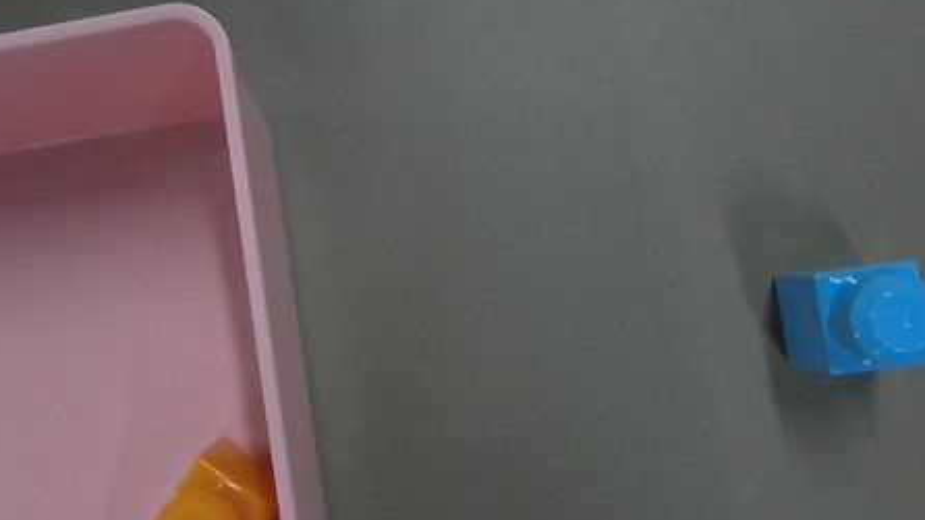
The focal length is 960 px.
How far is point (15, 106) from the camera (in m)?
0.305
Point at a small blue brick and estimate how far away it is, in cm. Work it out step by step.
Location: (855, 320)
Edges: (857, 268), (867, 371)
Size in pixels = sqrt((867 - 857)**2 + (371 - 268)**2) = 103 px
True size ~ 3.1 cm
Depth = focal length * true size / size in pixels = 960 * 3.1 / 103 = 28.9 cm
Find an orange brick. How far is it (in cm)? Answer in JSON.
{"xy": [214, 516], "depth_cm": 28.3}
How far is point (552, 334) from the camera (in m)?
0.337
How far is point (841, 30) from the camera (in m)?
0.338
